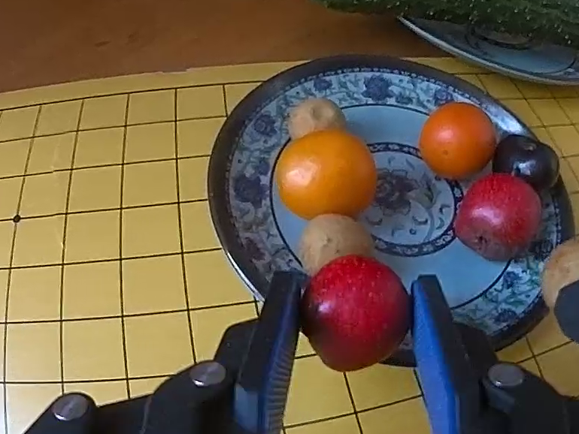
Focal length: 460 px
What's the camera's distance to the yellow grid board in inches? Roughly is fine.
6
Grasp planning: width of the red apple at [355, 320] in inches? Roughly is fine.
1
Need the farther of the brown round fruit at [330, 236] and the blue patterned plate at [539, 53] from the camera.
blue patterned plate
